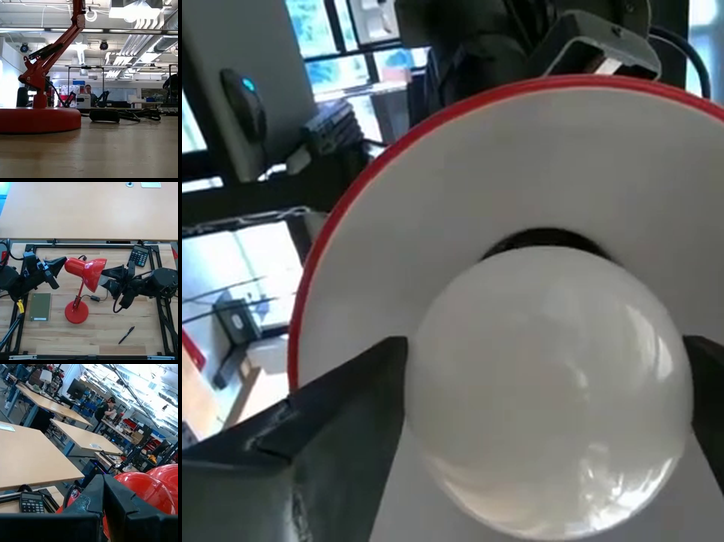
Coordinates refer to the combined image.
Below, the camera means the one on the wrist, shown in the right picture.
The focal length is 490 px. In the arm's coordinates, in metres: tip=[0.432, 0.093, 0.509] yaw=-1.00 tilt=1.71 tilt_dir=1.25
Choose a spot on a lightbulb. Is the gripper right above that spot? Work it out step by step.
Lightbulb: pixel (545, 387)
Spot straight below the gripper: (548, 354)
Offset right in the image: about 0.009 m
Offset up in the image: about -0.020 m
Image right, in the arm's axes = (cos(yaw), sin(yaw)) = (cos(-1.00), sin(-1.00)) = (0.540, -0.841)
Image up, in the arm's axes = (-sin(yaw), cos(yaw)) = (0.841, 0.540)
Move = offset right * image right + offset up * image up = 0.009 * (0.540, -0.841) + (-0.020) * (0.841, 0.540) = (-0.012, -0.018) m
Goal = tip + move = (0.432, 0.093) + (-0.012, -0.018) = (0.420, 0.075) m
Length of the move = sqrt((-0.012)^2 + (-0.018)^2) = 0.022 m
Lined up (within 0.02 m)? 0.022 >= 0.02, so no
